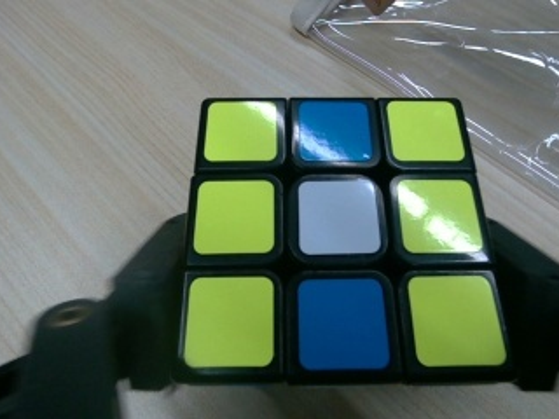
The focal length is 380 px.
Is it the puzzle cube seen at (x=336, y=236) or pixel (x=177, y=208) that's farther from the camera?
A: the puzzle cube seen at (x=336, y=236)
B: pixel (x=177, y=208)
B
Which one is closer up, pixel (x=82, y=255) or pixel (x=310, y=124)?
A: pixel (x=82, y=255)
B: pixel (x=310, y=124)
B
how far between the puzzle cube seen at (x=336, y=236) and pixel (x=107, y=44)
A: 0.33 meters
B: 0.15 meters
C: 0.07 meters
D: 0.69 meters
B
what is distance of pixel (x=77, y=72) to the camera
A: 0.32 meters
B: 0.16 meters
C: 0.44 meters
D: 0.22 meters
B
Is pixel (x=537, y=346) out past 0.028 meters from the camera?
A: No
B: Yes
B
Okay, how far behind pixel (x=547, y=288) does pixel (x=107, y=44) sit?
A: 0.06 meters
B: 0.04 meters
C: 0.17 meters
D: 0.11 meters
D
